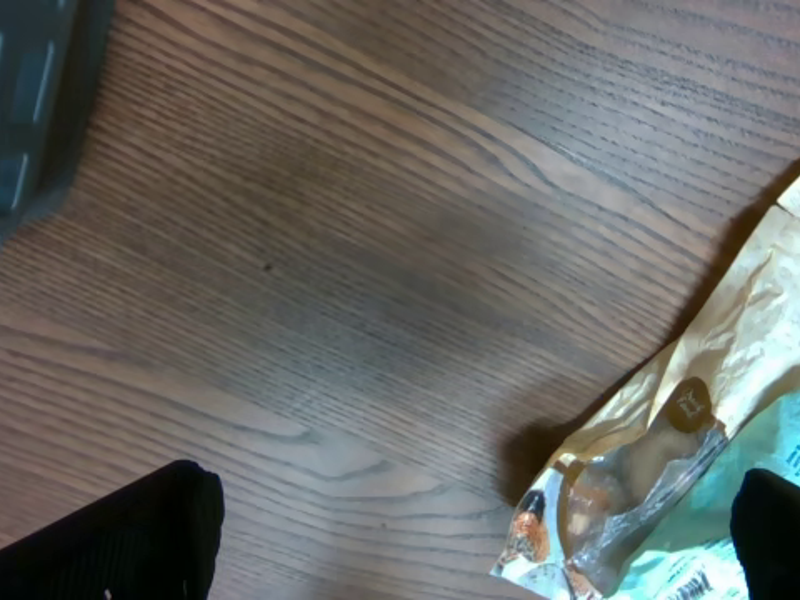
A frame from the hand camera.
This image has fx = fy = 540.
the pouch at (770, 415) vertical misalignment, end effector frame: 5.6 cm down
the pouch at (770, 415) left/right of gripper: Right
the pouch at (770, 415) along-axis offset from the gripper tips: 9.3 cm
